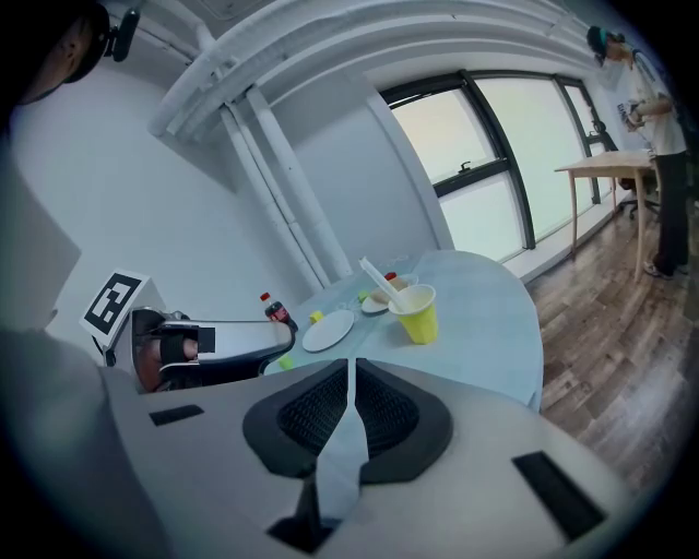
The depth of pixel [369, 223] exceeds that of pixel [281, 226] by 15.1 centimetres.
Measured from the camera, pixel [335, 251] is 79.9 centimetres away.
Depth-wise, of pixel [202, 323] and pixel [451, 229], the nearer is pixel [202, 323].
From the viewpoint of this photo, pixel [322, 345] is 36.5 centimetres away.
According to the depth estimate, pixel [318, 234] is 77.0 centimetres from the camera.
